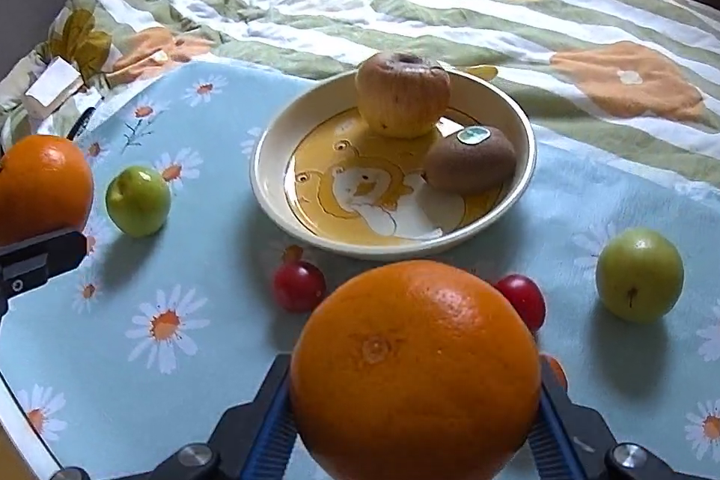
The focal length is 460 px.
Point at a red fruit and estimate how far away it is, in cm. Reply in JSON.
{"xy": [534, 305], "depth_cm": 24.7}
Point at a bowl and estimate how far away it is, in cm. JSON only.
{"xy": [346, 190], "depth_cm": 32.8}
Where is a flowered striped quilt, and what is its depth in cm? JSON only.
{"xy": [646, 76], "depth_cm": 70.7}
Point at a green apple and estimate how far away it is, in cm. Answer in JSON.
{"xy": [638, 275], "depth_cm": 23.2}
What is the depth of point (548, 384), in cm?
9.8
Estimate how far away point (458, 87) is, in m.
0.363
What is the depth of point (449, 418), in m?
0.081
